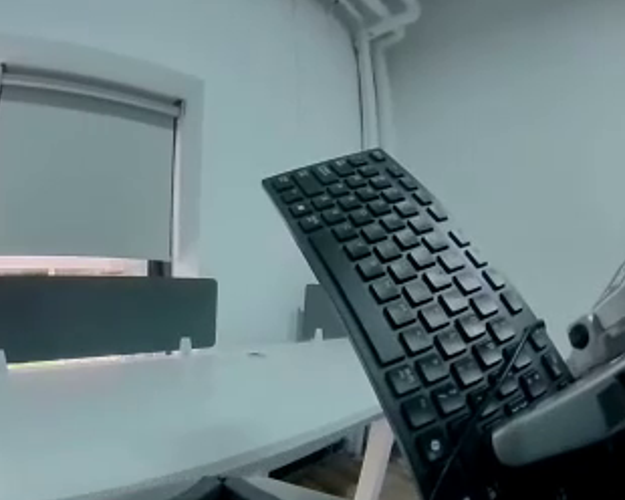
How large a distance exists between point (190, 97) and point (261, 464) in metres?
1.272

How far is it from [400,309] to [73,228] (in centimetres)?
107.2

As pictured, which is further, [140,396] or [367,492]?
[367,492]

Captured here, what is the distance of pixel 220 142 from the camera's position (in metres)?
1.119

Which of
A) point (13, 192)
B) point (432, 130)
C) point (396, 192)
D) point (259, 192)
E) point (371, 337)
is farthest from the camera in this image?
point (432, 130)

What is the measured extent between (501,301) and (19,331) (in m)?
0.891

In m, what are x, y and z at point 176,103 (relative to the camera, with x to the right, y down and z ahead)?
(-0.516, -0.631, 1.172)

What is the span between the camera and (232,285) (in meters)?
1.098

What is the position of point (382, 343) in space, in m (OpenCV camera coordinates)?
(0.039, 0.049, 0.164)

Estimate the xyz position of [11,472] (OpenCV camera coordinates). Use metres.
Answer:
(-0.332, 0.241, 0.170)

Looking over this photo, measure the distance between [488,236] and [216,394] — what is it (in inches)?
66.27

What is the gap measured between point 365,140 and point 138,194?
1357 millimetres

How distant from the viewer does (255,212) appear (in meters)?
1.217

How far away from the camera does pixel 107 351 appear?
0.665 metres

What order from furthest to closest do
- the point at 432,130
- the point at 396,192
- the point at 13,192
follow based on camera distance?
the point at 432,130
the point at 13,192
the point at 396,192

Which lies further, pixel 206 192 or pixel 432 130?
pixel 432 130

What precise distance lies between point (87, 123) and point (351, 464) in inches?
83.64

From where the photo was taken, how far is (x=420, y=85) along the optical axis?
202.3cm

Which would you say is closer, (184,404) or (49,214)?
(184,404)

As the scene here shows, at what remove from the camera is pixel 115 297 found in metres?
0.700

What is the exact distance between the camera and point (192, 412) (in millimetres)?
446

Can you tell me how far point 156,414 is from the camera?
413 millimetres

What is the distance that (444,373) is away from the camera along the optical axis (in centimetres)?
15.4
